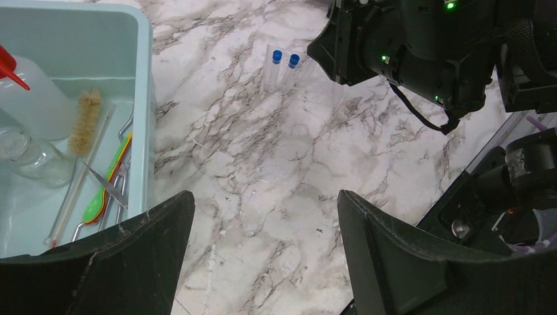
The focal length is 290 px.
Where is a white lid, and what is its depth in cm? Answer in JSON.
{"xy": [14, 138], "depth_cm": 28.8}
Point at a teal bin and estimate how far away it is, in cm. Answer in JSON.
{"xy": [86, 41], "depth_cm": 32.9}
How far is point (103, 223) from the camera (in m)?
0.35
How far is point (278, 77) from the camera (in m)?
0.47
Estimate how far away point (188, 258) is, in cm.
35.5
